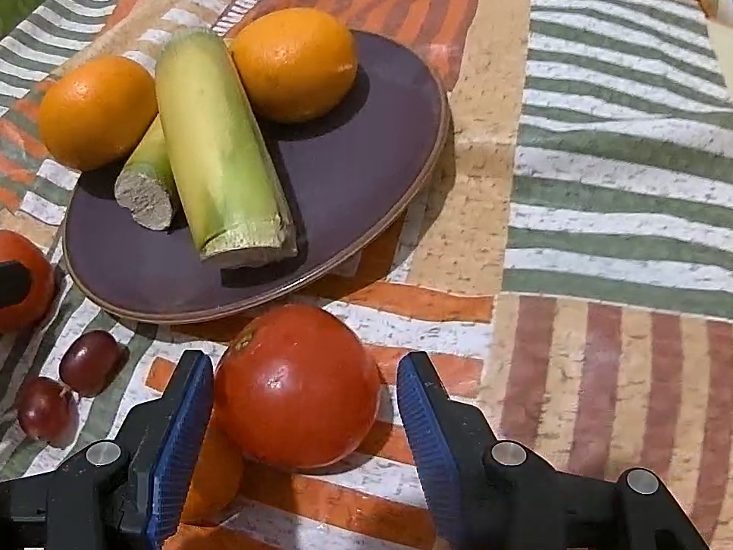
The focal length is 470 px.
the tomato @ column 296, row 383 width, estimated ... 4.2 cm
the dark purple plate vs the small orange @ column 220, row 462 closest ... The small orange
